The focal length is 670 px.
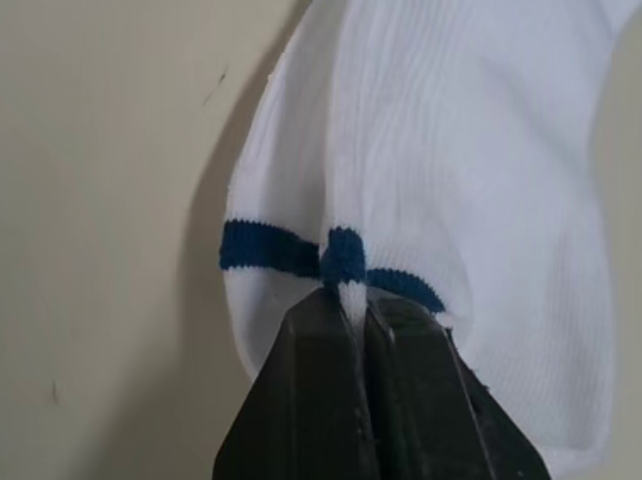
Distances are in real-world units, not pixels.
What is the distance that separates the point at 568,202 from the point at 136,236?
0.306ft

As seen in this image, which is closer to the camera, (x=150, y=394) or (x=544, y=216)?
(x=150, y=394)

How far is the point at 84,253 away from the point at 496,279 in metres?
0.075

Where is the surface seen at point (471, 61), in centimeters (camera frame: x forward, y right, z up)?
(14.3, 3.1, 3.7)

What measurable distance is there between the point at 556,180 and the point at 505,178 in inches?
0.72

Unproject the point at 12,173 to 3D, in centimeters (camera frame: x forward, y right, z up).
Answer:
(11.1, -5.2, 1.1)

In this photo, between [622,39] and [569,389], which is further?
[622,39]

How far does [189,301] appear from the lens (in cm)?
11.4

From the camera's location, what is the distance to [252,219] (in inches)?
4.22

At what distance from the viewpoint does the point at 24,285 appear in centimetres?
10.5

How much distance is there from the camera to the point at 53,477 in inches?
3.79

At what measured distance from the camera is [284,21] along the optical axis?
150mm

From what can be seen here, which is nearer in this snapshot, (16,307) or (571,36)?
(16,307)

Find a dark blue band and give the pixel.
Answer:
(326, 256)

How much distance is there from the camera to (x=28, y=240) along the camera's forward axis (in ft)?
0.353

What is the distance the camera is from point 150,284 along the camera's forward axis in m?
0.112

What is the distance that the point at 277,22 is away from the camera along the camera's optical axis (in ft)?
0.487

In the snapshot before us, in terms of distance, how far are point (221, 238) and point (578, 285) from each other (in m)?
0.075
